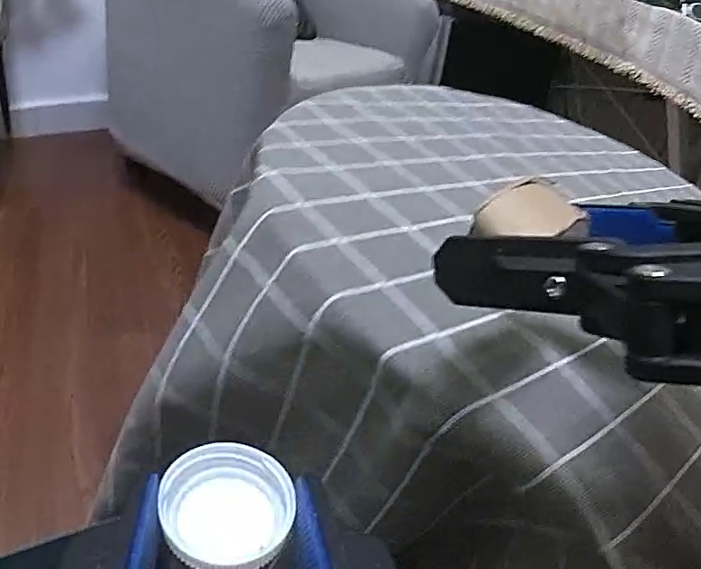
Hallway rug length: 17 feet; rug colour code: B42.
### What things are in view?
Round white cap, tan object, robot grippers, checked cloth, grey armchair, wooden floor, fringed cloth

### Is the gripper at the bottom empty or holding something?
Holding something

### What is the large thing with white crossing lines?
It is a grey checked cloth draped over a surface.

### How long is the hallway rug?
17 feet

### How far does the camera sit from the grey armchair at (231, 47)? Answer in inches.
34.9 inches

